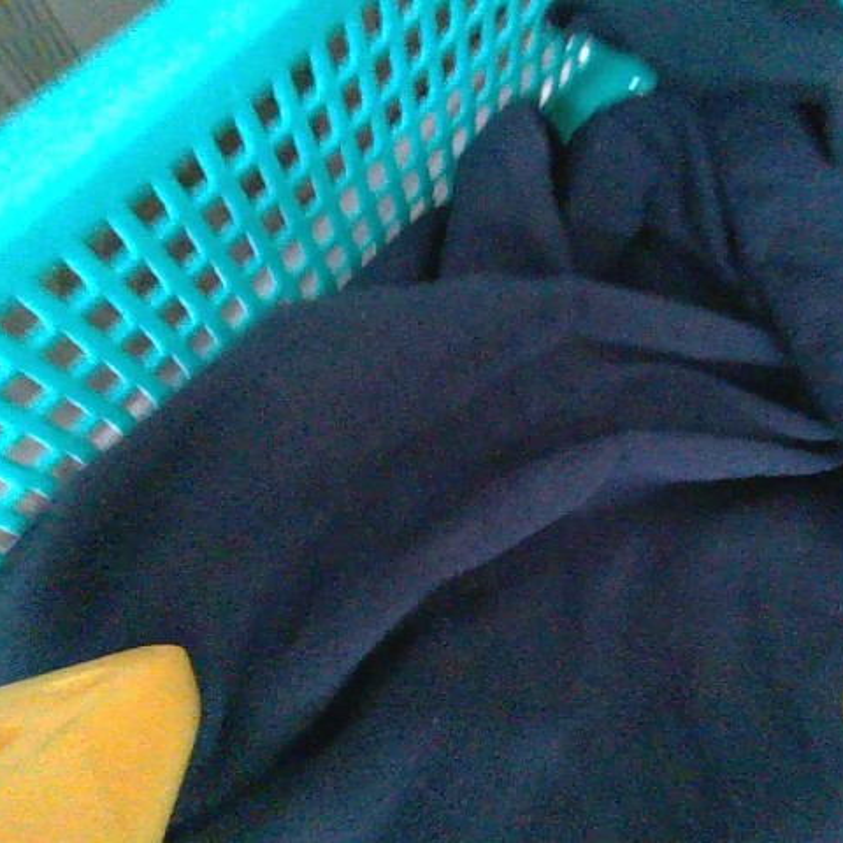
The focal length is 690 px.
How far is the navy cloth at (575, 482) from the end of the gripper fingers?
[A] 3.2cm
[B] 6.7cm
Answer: [B]
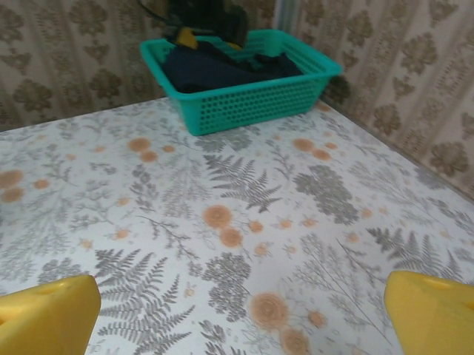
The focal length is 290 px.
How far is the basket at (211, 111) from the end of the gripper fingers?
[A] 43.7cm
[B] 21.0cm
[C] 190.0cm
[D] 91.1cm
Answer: [A]
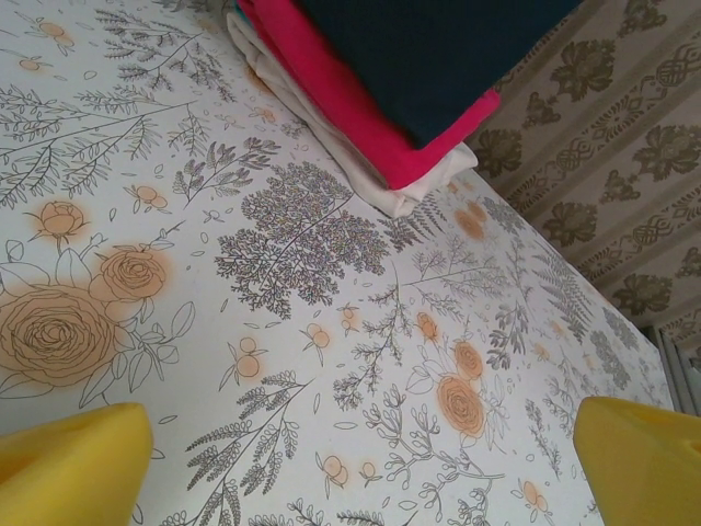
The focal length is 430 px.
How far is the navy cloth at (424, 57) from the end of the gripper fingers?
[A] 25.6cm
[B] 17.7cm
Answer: [A]
